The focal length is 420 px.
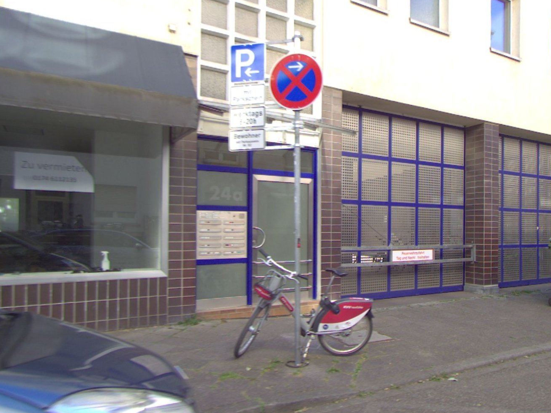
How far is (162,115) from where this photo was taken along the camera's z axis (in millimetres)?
4703

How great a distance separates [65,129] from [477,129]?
8682mm

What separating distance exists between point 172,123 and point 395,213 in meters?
5.19

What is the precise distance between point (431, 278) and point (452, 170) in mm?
2423

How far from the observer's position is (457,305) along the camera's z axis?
731cm

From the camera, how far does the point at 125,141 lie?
8.79 meters

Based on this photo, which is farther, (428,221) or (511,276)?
(511,276)

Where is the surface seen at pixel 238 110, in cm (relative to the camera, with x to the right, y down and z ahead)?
(-39, -103, 477)

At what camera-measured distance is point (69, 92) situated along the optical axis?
4313mm

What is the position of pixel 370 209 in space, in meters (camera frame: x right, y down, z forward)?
(1.89, 0.06, 8.08)

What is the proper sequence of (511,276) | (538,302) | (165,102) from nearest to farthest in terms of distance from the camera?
(165,102) → (538,302) → (511,276)

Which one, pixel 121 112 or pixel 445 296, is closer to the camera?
pixel 121 112

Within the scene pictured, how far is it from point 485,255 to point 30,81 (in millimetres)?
8554

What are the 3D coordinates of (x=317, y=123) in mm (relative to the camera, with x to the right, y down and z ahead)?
(606, -1135, 5975)

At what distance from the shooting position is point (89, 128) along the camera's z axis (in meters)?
8.74

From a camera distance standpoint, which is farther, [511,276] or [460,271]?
[511,276]

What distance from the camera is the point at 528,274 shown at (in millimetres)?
10236

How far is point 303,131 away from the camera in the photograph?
22.8 ft

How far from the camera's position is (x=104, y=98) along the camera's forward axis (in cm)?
448

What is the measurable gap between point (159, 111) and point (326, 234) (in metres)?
3.45

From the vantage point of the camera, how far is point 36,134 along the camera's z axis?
941 centimetres

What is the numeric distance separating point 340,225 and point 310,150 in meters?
1.53

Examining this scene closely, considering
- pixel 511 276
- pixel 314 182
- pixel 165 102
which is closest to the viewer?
pixel 165 102
